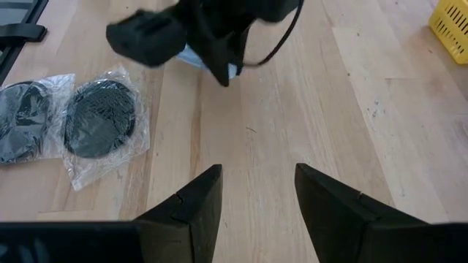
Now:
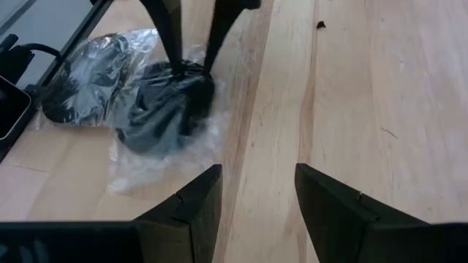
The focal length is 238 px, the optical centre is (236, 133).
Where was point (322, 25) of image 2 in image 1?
hidden
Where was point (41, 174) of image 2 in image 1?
out of view
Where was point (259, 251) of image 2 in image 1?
hidden
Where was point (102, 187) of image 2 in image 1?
[40, 208]
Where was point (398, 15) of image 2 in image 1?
[260, 41]
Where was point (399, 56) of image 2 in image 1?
[259, 73]
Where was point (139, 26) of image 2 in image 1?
[53, 72]
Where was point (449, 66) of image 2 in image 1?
[290, 77]
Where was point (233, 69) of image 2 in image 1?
[139, 98]
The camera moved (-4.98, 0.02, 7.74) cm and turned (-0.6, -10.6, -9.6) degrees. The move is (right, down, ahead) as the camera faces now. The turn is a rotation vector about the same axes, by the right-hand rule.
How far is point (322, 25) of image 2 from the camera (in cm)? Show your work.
Same point in image 1: hidden, so can't triangulate
Depth by eye ≈ 23.3 cm
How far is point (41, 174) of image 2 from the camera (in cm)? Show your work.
Same point in image 1: out of view, so can't triangulate
Depth by eye ≈ 17.5 cm
